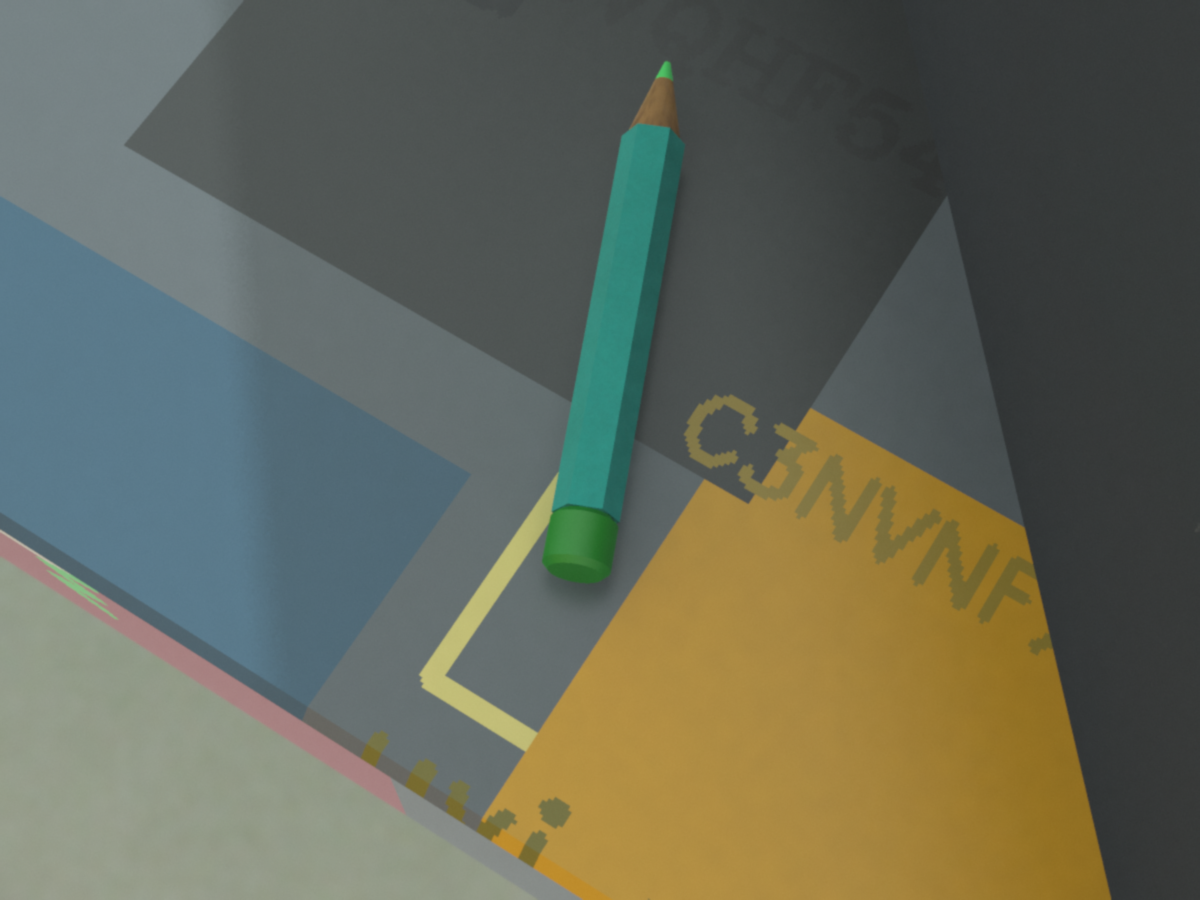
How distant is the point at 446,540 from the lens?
308 millimetres

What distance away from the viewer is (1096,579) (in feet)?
0.898

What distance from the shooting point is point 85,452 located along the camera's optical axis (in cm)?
31.4

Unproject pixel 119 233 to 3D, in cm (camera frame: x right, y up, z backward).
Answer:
(-7.9, 3.6, -32.9)

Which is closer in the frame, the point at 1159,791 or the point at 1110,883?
the point at 1159,791

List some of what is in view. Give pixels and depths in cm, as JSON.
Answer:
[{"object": "pencil", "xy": [616, 343], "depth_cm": 31.0}]

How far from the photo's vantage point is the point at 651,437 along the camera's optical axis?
31.5 centimetres

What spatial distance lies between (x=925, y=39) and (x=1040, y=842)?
13.2 centimetres

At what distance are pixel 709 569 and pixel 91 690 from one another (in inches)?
27.85

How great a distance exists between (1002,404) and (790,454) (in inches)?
1.33

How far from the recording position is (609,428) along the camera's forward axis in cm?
30.5

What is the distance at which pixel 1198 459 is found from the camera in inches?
8.95

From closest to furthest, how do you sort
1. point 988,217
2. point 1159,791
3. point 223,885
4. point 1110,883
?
point 1159,791 → point 1110,883 → point 988,217 → point 223,885

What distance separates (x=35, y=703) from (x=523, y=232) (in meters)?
0.694

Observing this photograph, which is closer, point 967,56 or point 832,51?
point 967,56

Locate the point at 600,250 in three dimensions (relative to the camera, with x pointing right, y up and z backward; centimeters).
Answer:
(0.0, 3.2, -32.1)

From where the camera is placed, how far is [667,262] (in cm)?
32.7

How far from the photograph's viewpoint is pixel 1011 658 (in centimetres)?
30.1
